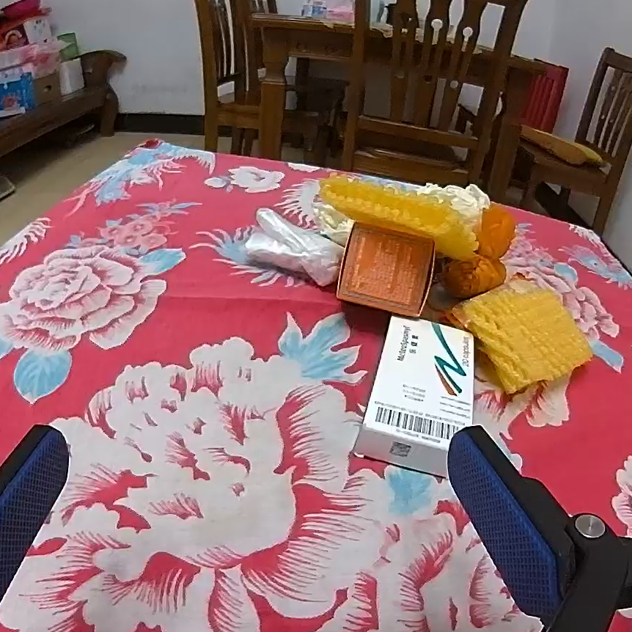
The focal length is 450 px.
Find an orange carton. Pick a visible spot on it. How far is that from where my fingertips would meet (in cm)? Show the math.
Where the fingertips would meet: at (261, 416), depth ≈ 13.1 cm
Orange carton: at (388, 268), depth ≈ 24.4 cm
Forward = object depth - fingertip depth = 24.4 - 13.1 = 11.3 cm
Right of the fingertips ≈ 7.0 cm
Down from the fingertips ≈ -5.1 cm
Total distance = sqrt(forward^2 + right^2 + down^2) = sqrt(11.3^2 + 7.0^2 + (-5.1)^2) = 14.2 cm
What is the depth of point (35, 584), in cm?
12.7
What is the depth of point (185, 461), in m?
0.183
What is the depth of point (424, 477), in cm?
17.9
